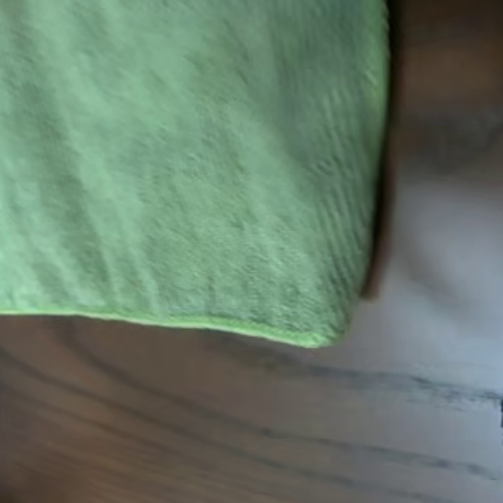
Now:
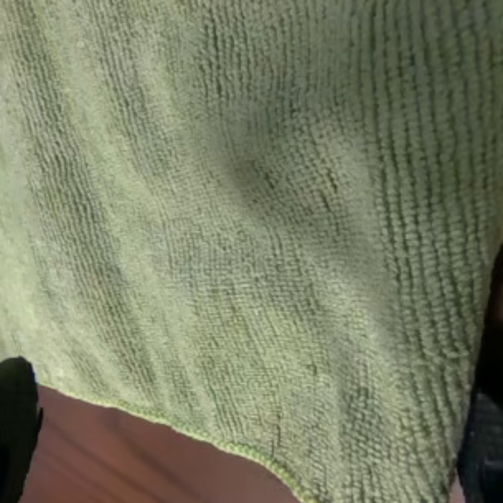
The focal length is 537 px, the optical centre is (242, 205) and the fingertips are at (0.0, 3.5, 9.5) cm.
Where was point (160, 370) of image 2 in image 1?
[112, 266]
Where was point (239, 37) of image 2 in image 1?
out of view
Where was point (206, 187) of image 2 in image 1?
[151, 88]
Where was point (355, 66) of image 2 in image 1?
out of view
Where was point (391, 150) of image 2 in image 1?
[285, 22]
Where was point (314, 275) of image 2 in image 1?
[236, 141]
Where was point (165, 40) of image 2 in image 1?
out of view
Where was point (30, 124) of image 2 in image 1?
[3, 55]
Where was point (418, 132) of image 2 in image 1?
[302, 4]
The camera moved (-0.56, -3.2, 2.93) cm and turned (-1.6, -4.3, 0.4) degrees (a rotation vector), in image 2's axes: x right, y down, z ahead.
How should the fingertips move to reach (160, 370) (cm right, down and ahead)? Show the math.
Same point in image 1: (112, 266)
Lens distortion: small
With the camera's turn undone = (112, 266) rotated by (1.6, 4.3, -0.4) degrees = (155, 251)
Disparity in y = 251 − 370 = -119 px
Pixels from centre = 251 − 205 = 46 px
Depth = (focal length × move down − pixels from centre × move ahead) ÷ disparity = (537 × (-3.2) − 46 × 2.93) ÷ (-119) = (-1718.4 − 134.78) ÷ (-119) = -1853.18 ÷ (-119) = 15.6 cm
Right of the camera = (x − centre x) × depth ÷ focal length = (160 − 242) × 15.6 ÷ 537 = -2.4 cm
Down from the camera = (y − centre y) × depth ÷ focal length = (370 − 205) × 15.6 ÷ 537 = 4.8 cm
From the fingertips = (right, down, depth) − fingertips = (-2.4, 4.8, 15.6) − (0.0, 3.5, 9.5) = (-2.4, 1.3, 6.1) cm
Between the fingers? no
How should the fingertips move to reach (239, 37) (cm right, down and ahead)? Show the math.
Same point in image 1: out of view, so can't triangulate
Depth ≈ 10.1 cm
Right of the camera = (x − centre x) × depth ÷ focal length = (239 − 242) × 10.1 ÷ 537 = -0.1 cm
Down from the camera = (y − centre y) × depth ÷ focal length = (37 − 205) × 10.1 ÷ 537 = -3.2 cm
From the fingertips = (right, down, depth) − fingertips = (-0.1, -3.2, 10.1) − (0.0, 3.5, 9.5) = (-0.1, -6.7, 0.6) cm
Between the fingers? no
